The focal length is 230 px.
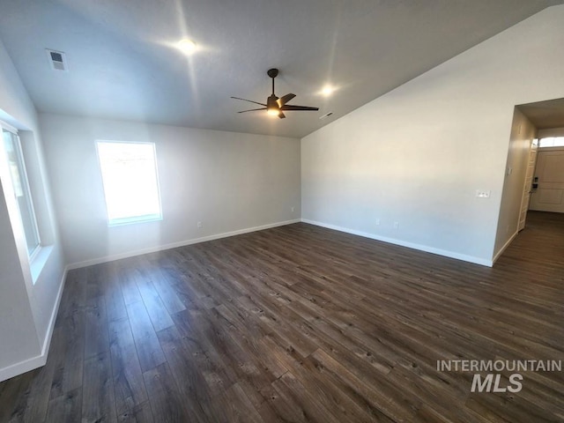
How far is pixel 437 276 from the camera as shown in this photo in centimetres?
324

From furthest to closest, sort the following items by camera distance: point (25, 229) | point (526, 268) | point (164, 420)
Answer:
1. point (526, 268)
2. point (25, 229)
3. point (164, 420)

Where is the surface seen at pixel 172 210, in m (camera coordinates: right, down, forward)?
(-2.27, -0.03, 4.68)

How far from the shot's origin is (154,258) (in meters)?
4.16

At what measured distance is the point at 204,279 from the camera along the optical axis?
10.8 ft

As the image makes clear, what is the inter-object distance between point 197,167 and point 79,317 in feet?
10.6

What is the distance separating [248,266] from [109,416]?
7.79ft

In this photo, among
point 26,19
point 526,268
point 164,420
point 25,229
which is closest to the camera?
point 164,420

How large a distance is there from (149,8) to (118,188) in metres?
3.19

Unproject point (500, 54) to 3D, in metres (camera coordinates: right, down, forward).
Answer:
(3.02, -2.17, 3.11)

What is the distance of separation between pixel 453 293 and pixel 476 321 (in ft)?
1.72

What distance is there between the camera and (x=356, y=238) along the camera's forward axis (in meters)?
5.07

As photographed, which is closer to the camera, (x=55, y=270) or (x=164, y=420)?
(x=164, y=420)

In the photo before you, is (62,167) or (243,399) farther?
(62,167)

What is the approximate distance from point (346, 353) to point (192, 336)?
143 centimetres

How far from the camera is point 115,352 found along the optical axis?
2004mm

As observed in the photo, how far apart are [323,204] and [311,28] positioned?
4114 millimetres

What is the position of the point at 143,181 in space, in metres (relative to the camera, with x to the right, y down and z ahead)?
(-2.73, -0.58, 4.44)

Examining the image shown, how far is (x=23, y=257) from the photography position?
74.1 inches

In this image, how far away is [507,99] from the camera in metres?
3.13

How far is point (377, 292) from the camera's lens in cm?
285

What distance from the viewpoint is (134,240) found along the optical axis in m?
4.32
